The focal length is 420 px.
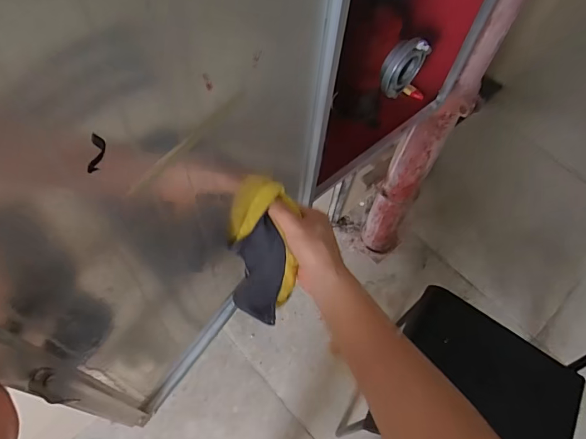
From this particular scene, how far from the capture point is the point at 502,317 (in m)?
1.53

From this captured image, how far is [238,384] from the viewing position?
4.444ft

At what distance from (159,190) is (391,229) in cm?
83.6

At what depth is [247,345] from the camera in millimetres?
1411

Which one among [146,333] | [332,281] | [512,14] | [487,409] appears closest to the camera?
[332,281]

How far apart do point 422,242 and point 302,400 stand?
0.75 meters

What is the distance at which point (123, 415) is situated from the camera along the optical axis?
490 mm

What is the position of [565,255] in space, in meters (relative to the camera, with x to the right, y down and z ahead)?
(1.041, 0.137, 1.615)

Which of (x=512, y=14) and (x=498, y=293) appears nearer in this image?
(x=512, y=14)

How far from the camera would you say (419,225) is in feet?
5.44

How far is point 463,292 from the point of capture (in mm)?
1518

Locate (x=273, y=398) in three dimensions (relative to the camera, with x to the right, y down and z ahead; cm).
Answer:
(-6.0, 56.1, 132.3)

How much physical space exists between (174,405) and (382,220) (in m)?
0.89

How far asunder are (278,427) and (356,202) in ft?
2.87

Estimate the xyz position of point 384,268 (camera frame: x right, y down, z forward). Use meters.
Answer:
(0.346, 0.186, 1.595)

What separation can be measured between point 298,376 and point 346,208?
666mm

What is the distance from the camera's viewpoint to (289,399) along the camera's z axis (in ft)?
4.40

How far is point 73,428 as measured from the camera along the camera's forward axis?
124.0 cm

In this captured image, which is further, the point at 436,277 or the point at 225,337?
the point at 436,277

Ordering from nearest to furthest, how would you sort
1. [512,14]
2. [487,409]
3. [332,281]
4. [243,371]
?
[332,281] < [512,14] < [487,409] < [243,371]

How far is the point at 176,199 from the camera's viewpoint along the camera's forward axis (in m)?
1.47

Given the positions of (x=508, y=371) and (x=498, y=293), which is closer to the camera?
(x=508, y=371)

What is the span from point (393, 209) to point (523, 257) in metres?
0.65
